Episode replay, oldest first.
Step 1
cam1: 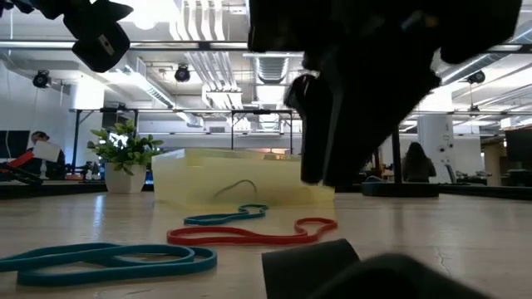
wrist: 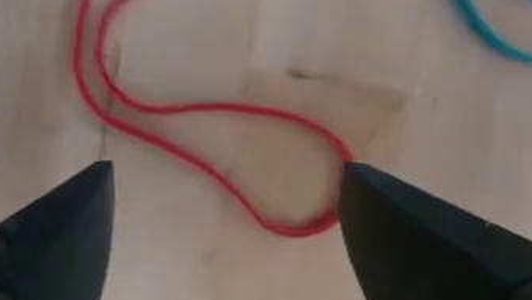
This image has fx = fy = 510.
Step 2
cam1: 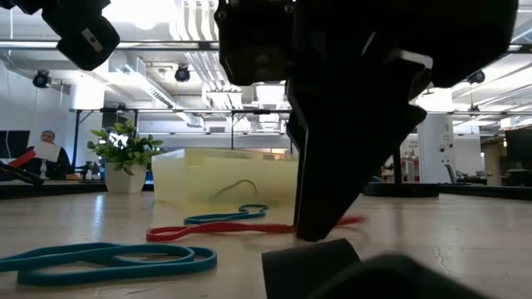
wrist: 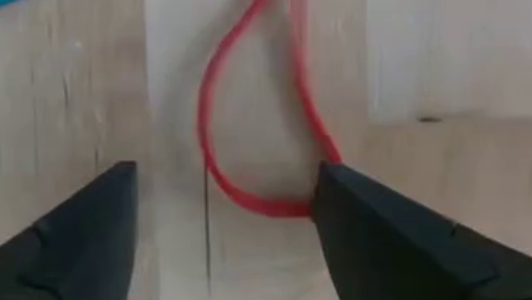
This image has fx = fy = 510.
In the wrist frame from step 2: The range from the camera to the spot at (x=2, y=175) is 105 millimetres.
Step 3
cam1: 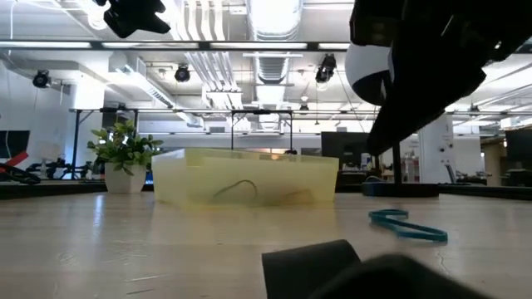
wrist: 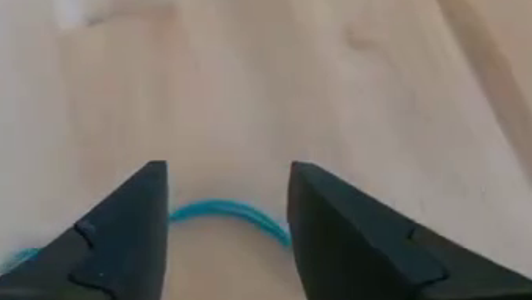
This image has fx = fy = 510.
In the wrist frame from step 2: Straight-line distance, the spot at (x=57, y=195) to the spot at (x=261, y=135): 46 millimetres.
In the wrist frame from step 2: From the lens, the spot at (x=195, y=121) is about 108 millimetres away.
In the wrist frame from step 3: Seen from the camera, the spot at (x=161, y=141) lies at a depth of 165 millimetres.
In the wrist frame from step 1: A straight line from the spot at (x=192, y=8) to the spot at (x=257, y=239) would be 63 millimetres long.
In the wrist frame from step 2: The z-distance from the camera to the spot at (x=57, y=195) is 107 millimetres.
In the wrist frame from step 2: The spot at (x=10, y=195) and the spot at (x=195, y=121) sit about 44 millimetres from each other.
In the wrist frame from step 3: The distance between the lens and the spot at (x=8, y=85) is 161 millimetres.
